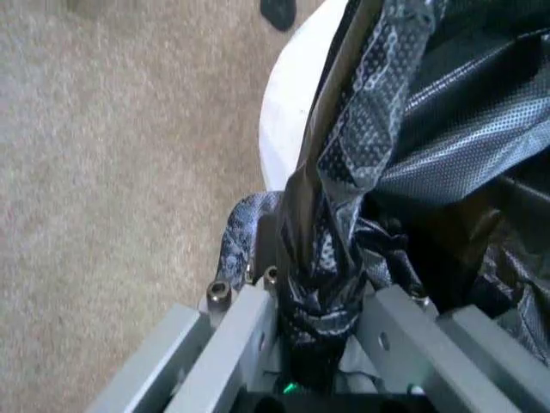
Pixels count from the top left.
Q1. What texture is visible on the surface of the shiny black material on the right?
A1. Small embossed dots

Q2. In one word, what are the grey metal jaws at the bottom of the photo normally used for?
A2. Gripping

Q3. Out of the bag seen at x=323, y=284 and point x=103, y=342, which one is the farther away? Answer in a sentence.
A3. I think point x=103, y=342.

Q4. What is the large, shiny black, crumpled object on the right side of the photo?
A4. A plastic garbage bag

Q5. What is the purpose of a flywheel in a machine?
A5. A flywheel stores rotational energy and helps to keep the speed of the machine steady.

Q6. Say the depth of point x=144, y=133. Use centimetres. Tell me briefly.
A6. Looks like 34.2 cm.

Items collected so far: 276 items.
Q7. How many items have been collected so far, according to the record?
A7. 276 items

